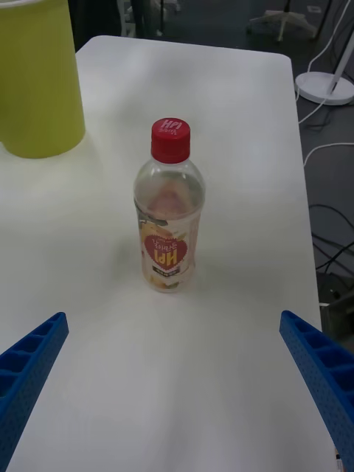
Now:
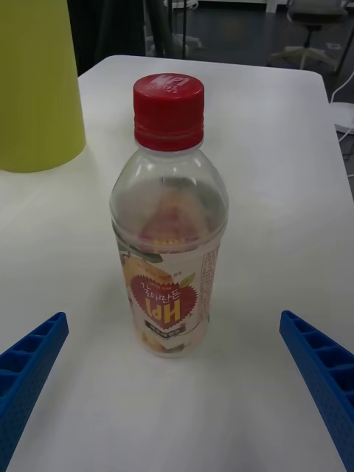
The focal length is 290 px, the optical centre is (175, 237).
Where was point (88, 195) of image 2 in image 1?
[95, 177]
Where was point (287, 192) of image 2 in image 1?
[254, 171]
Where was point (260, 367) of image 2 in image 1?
[230, 296]
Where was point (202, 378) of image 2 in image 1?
[191, 304]
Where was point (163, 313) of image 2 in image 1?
[166, 259]
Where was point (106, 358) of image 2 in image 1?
[125, 295]
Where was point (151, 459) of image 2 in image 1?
[161, 350]
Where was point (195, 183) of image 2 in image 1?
[185, 177]
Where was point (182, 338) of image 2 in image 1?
[177, 277]
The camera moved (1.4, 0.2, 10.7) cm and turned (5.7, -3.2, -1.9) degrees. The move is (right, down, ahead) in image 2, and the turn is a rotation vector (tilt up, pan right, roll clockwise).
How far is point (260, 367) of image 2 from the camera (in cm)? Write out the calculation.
In image 1: (230, 296)
Lens distortion: small
Corrected for the turn = (230, 296) rotated by (-5.7, 3.2, 1.9) degrees = (246, 330)
Parallax in y = 330 - 367 = -37 px
Pixels from centre = 330 - 237 = 93 px
Depth = (focal length * move down - pixels from centre * move ahead) / parallax = (290 * 0.2 - 93 * 10.7) / (-37) = (58 - 995.1) / (-37) = -937.1 / (-37) = 25.3 cm
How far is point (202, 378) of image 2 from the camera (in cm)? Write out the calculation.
In image 1: (191, 304)
Lens distortion: small
Corrected for the turn = (191, 304) rotated by (-5.7, 3.2, 1.9) degrees = (205, 336)
Parallax in y = 336 - 378 = -42 px
Pixels from centre = 336 - 237 = 99 px
Depth = (focal length * move down - pixels from centre * move ahead) / parallax = (290 * 0.2 - 99 * 10.7) / (-42) = (58 - 1059.3) / (-42) = -1001.3 / (-42) = 23.8 cm
